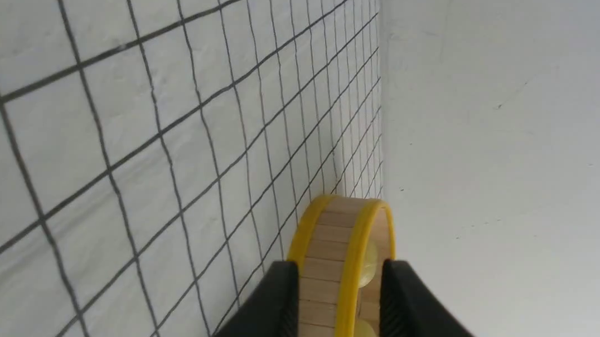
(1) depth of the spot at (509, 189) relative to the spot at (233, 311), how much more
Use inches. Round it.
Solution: 17in
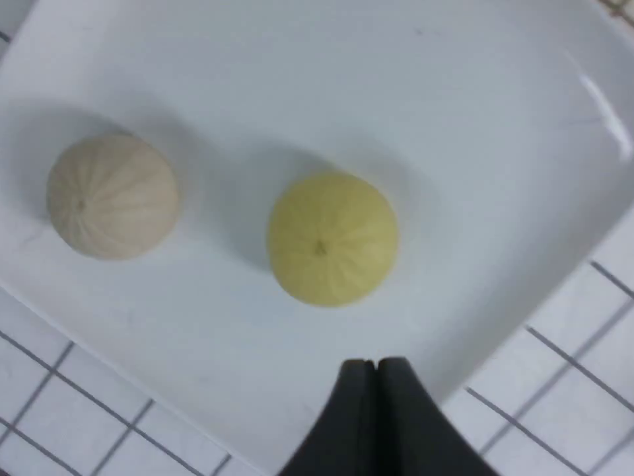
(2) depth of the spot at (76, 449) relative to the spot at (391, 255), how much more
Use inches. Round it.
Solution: 3in
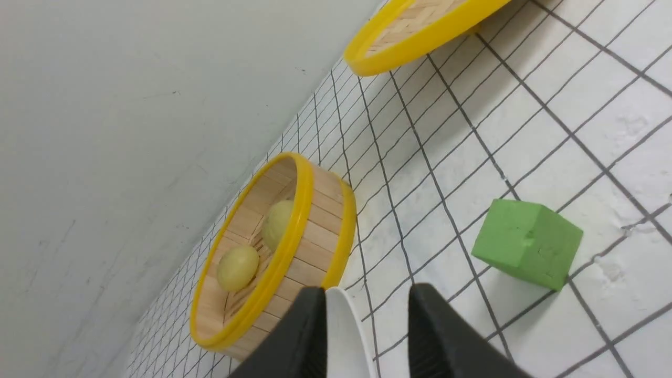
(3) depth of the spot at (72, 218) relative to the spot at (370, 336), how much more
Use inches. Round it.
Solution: 21in
